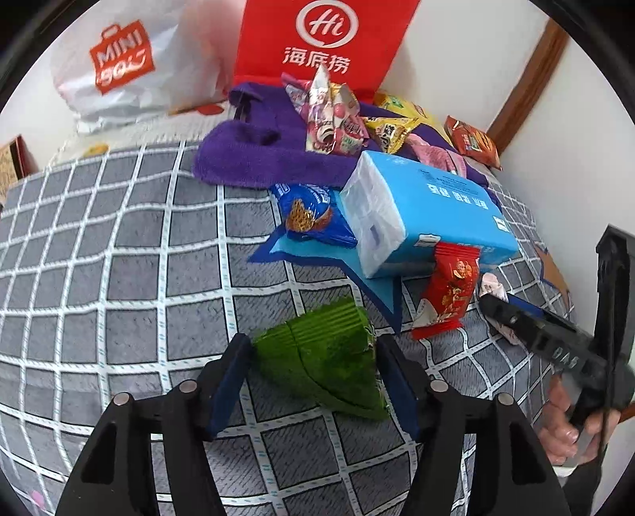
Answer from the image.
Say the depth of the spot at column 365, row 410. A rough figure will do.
Relative to the camera, the spot at column 365, row 410 sits at a depth of 11 cm.

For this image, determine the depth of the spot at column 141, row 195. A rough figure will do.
The camera depth at the spot at column 141, row 195 is 15 cm.

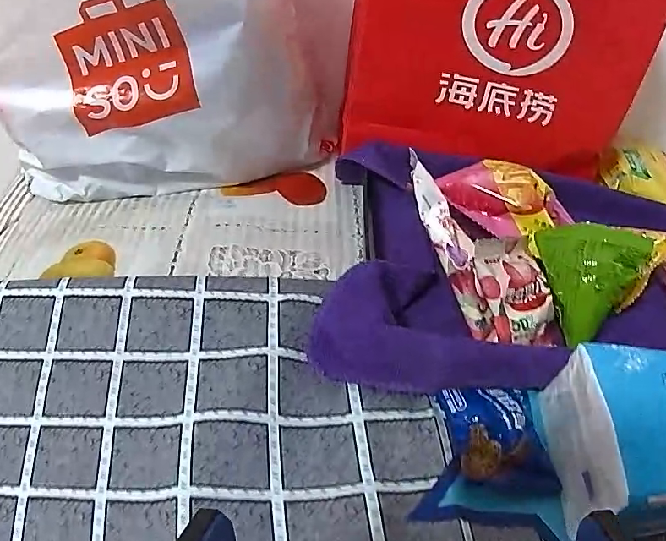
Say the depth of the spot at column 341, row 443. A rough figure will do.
Relative to the camera, the spot at column 341, row 443 sits at a depth of 24 cm.

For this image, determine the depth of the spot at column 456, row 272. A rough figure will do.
The camera depth at the spot at column 456, row 272 is 29 cm.

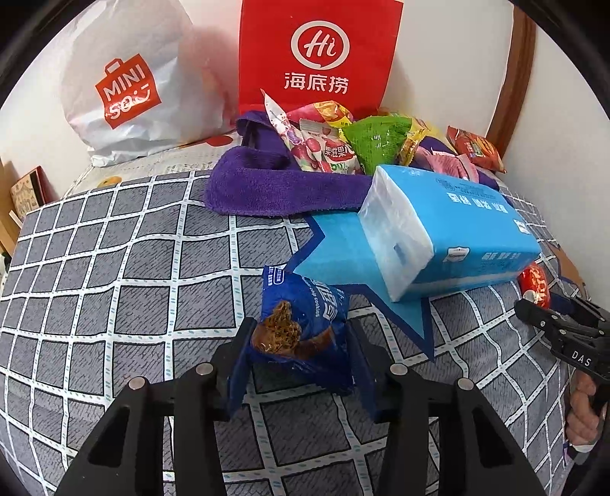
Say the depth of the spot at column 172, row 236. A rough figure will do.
Relative to the camera, the spot at column 172, row 236 sits at a depth of 16 cm.

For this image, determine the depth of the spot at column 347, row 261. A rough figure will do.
The camera depth at the spot at column 347, row 261 is 16 cm.

